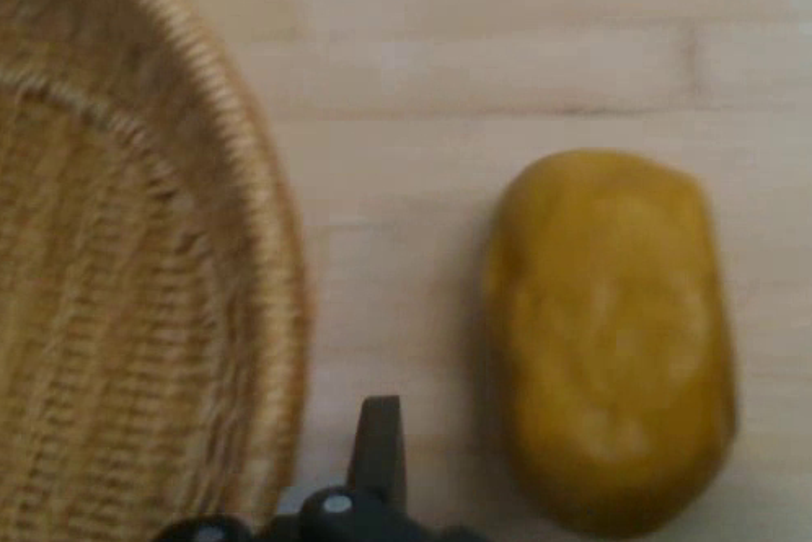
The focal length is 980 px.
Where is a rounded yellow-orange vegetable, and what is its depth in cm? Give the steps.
Pixel: (610, 338)
Edge pixels: (578, 151), (643, 532)
Apparent size = √((643 − 578)² + (532 − 151)²) = 387 px
Physical size ≈ 8.8 cm
Distance = focal length × physical size ÷ apparent size = 980 × 8.8 ÷ 387 = 22.3 cm
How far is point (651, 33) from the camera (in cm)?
27.1
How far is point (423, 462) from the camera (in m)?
0.27
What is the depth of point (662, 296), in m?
0.21
